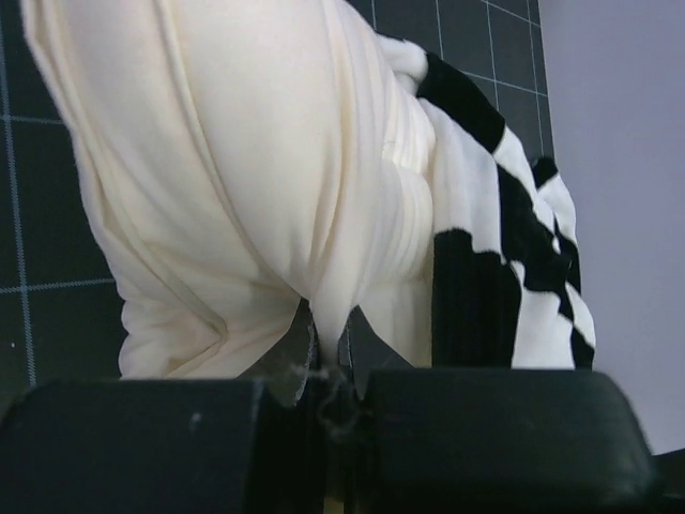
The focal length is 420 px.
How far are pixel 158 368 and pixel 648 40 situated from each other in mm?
748

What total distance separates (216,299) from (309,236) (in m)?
0.038

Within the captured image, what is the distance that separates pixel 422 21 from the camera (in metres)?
0.488

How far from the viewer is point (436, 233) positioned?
0.190m

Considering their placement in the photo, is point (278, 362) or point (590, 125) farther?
point (590, 125)

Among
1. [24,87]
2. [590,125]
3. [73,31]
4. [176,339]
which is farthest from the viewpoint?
[590,125]

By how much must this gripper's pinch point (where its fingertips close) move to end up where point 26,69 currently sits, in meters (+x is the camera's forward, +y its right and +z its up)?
(0.117, -0.200, 0.140)

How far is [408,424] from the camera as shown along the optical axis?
0.110 ft

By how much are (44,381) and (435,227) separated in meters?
0.258

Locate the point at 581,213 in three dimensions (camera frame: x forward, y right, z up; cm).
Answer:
(67.9, 38.8, 7.4)

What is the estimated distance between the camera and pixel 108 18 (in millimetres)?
107

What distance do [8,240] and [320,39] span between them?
24.2 centimetres

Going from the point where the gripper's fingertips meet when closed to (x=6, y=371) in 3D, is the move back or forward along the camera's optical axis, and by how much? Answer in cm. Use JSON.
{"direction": "forward", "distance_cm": 10.3}

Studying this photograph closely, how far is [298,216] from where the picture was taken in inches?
4.92

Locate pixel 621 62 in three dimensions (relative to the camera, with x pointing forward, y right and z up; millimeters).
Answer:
(615, 411, 291)

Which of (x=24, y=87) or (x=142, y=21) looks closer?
(x=142, y=21)

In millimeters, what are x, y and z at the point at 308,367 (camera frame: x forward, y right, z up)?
(86, -7, -22)

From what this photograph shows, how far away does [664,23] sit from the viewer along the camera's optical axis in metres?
0.572

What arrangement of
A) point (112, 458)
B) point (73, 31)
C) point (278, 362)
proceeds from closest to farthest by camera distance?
point (112, 458) < point (278, 362) < point (73, 31)

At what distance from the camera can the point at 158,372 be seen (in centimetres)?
14.8

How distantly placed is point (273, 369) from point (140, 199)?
0.071 meters

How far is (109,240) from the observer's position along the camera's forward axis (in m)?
0.127

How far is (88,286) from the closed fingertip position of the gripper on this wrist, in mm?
212

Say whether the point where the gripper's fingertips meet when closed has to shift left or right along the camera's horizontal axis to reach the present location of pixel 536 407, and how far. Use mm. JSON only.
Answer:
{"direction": "right", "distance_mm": 19}

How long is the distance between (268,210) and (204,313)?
44 millimetres

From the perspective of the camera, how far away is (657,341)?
2.021ft

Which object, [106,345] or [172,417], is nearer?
[172,417]
